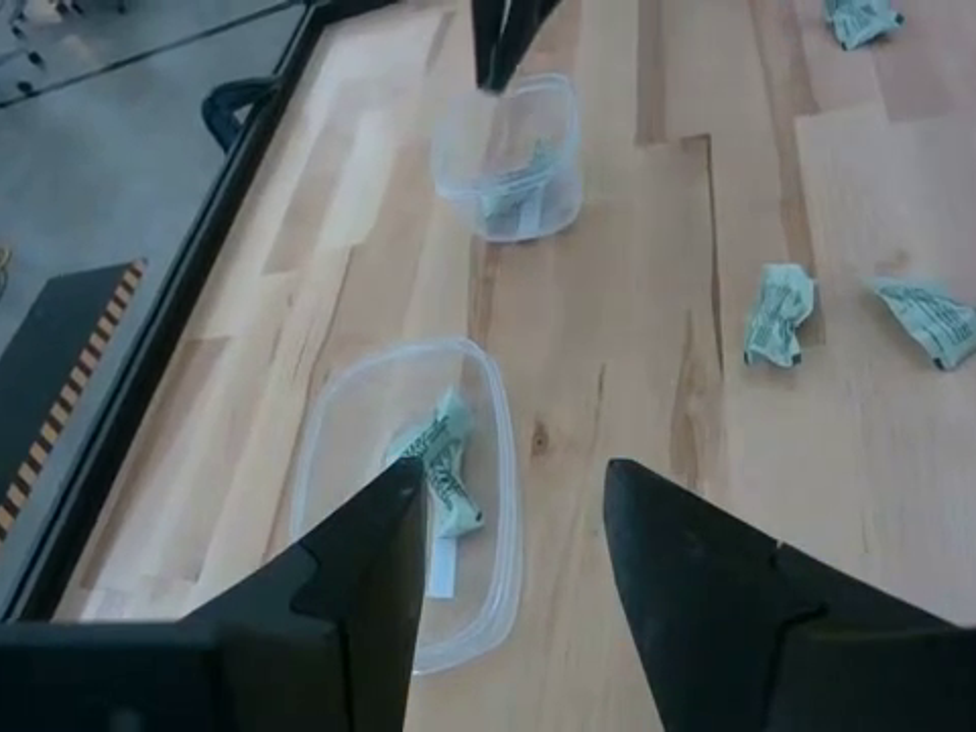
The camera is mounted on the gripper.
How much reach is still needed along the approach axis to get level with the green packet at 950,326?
about 15.5 cm
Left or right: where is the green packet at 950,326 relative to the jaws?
right
